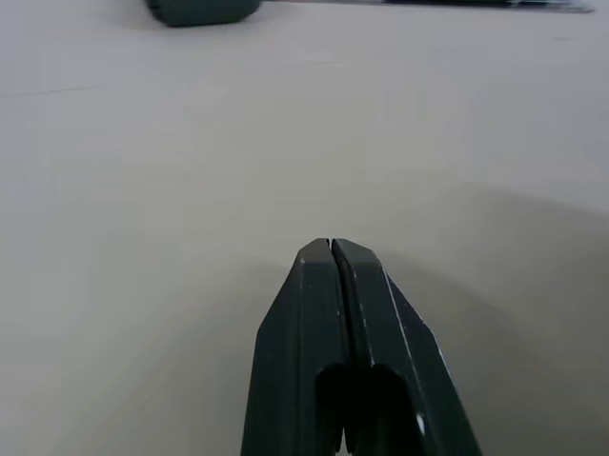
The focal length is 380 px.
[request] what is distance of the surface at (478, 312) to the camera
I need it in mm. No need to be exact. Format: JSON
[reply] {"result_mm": 100}
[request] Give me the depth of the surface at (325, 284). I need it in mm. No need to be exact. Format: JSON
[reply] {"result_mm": 69}
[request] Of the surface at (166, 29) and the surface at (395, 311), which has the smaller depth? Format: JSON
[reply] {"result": "surface at (395, 311)"}
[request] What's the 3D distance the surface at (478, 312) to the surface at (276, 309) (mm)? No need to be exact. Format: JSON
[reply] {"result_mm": 62}
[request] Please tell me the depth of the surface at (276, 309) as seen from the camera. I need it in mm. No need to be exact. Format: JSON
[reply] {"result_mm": 65}
